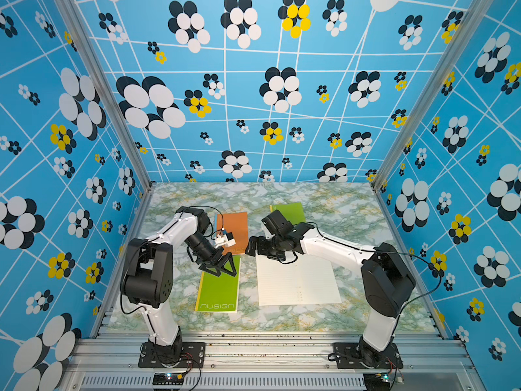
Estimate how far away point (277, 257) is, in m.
0.778
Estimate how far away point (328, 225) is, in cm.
107.2
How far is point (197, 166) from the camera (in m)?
1.194
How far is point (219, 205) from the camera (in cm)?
115.2
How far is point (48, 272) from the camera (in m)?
0.666
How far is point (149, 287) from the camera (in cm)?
49.5
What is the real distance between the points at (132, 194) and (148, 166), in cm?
15.6
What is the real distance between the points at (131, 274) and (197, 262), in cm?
31.4
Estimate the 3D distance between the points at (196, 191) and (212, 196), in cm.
9.4
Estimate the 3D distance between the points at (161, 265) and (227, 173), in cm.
80.1
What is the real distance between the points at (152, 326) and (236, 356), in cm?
33.0
